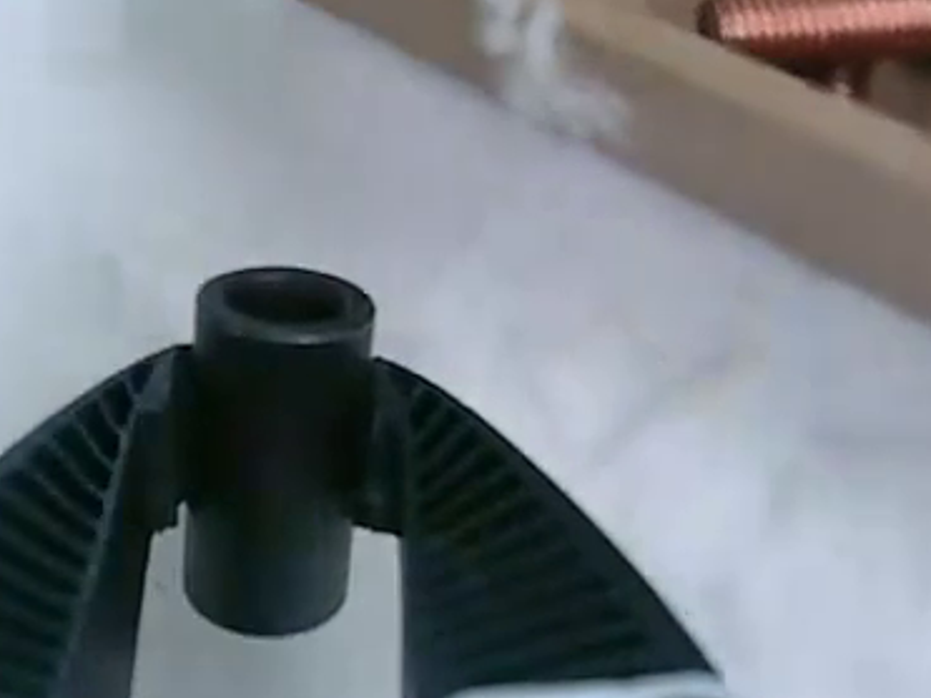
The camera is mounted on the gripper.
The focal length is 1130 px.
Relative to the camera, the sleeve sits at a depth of 116 millimeters.
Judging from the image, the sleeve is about 40 millimeters long.
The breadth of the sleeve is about 18 millimeters.
